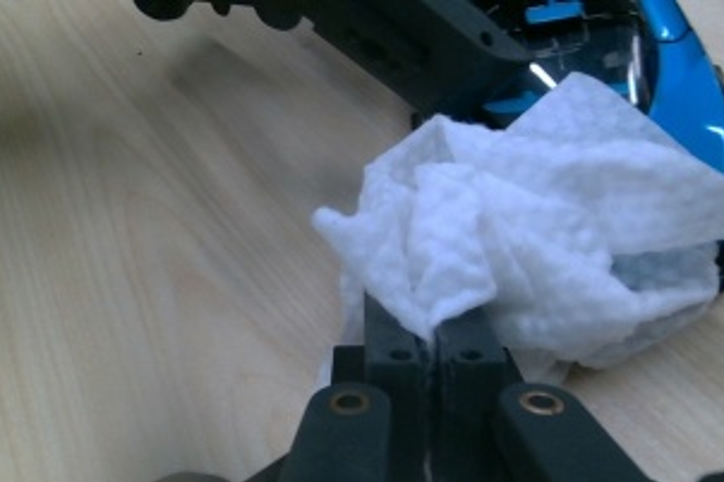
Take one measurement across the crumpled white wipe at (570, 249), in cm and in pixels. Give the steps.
Physical size ≈ 4.7 cm
Opposite edges: (529, 111), (605, 363)
Size in the image = √((605 − 529)² + (363 − 111)²) = 263 px
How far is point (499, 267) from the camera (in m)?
0.082
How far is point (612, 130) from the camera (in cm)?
8.4
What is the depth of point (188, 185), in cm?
16.1
